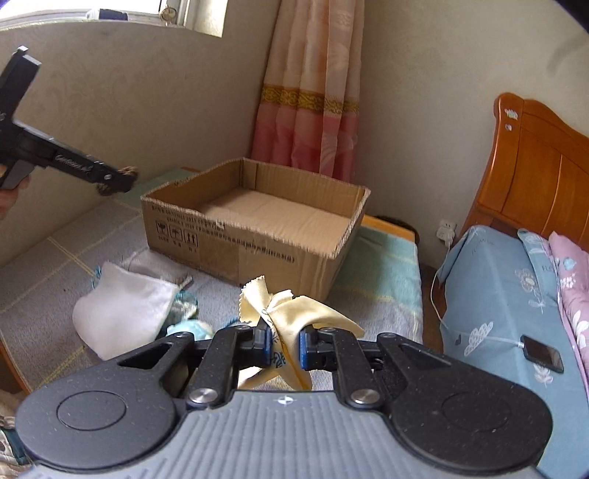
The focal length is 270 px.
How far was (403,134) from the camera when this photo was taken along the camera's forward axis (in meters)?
1.082

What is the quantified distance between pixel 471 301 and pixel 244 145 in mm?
940

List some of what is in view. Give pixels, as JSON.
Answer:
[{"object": "yellow cloth", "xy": [295, 313]}]

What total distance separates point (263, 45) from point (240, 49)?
5.68 inches

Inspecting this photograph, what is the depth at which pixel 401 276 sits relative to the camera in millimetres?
375

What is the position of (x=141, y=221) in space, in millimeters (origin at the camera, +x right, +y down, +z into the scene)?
(-239, -52, 410)

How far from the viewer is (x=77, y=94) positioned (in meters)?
0.304

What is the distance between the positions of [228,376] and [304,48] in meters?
0.978

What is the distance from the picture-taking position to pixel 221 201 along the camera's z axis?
46.9 centimetres

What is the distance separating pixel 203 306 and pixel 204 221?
0.092 metres

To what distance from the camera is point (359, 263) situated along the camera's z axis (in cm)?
39.0

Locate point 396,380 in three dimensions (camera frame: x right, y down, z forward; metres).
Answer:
(0.030, 0.035, 0.065)

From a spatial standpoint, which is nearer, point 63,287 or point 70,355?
point 70,355

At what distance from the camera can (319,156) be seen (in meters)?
0.913

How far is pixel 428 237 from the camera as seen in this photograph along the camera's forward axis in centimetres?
125.8

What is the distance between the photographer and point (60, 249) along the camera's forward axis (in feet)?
1.059

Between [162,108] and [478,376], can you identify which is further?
[162,108]

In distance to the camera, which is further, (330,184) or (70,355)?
(330,184)
